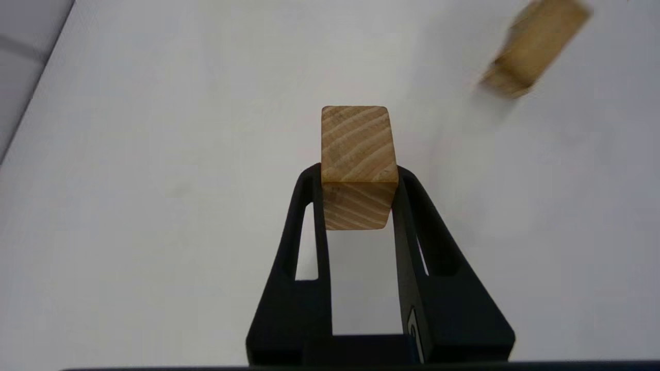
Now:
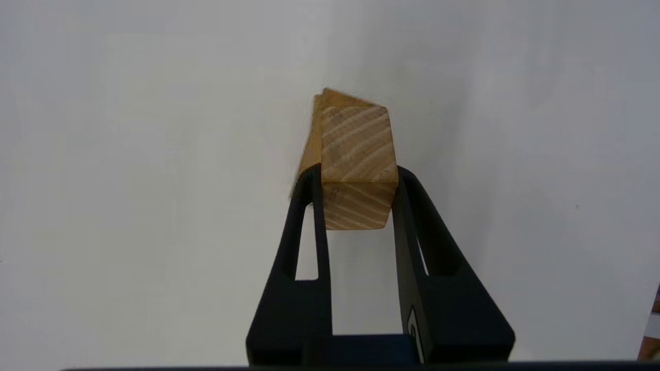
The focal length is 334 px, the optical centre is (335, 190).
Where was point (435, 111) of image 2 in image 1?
[606, 58]
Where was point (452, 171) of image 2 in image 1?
[602, 107]
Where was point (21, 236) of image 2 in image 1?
[244, 35]
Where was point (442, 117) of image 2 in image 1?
[609, 64]
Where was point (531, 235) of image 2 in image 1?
[646, 180]
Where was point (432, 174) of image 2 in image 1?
[586, 104]
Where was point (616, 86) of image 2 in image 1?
out of view
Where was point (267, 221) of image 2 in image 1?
[447, 95]
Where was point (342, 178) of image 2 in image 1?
moved
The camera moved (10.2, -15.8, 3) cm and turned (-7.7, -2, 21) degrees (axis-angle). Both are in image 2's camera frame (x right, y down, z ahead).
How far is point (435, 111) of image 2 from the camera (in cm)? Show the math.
Same point in image 1: (606, 58)
Lens distortion: small
With the camera's turn undone = (606, 58) rotated by (7.7, 2, -21) degrees = (568, -105)
Parallax in y = -105 − 111 = -216 px
Pixels from centre = -105 − 190 = -295 px
Depth = (focal length × move down − pixels from centre × move ahead) / parallax = (334 × (-15.8) − (-295) × 3) / (-216) = (-5277.2 − (-885)) / (-216) = -4392.2 / (-216) = 20.3 cm
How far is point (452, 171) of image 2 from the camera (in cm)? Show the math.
Same point in image 1: (602, 107)
Lens distortion: small
With the camera's turn undone = (602, 107) rotated by (7.7, 2, -21) degrees = (579, -48)
Parallax in y = -48 − 171 = -219 px
Pixels from centre = -48 − 190 = -238 px
Depth = (focal length × move down − pixels from centre × move ahead) / parallax = (334 × (-15.8) − (-238) × 3) / (-219) = (-5277.2 − (-714)) / (-219) = -4563.2 / (-219) = 20.8 cm
